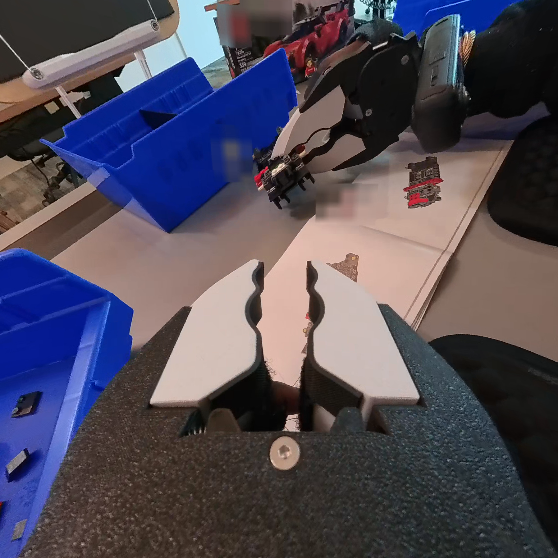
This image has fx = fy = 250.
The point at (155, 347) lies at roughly 7.9 cm from the camera.
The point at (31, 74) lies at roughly 32.9 cm from the camera.
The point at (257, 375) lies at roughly 7.2 cm from the camera.
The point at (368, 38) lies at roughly 20.6 cm from the camera.
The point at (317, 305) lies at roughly 9.9 cm from the camera.
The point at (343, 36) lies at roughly 52.8 cm from the camera.
